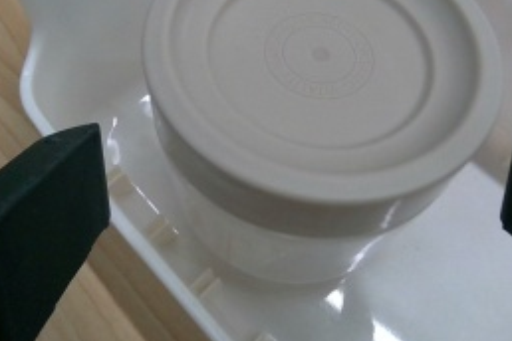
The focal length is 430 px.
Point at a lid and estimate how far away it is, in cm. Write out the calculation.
Location: (322, 56)
Opposite edges: (143, 50), (498, 84)
Apparent size = sqrt((498 - 143)**2 + (84 - 50)**2) = 357 px
Actual size ~ 7.4 cm
Distance = focal length * actual size / apparent size = 430 * 7.4 / 357 = 8.9 cm
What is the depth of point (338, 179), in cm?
7.7
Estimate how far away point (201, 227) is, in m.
0.155
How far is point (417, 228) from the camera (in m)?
0.164
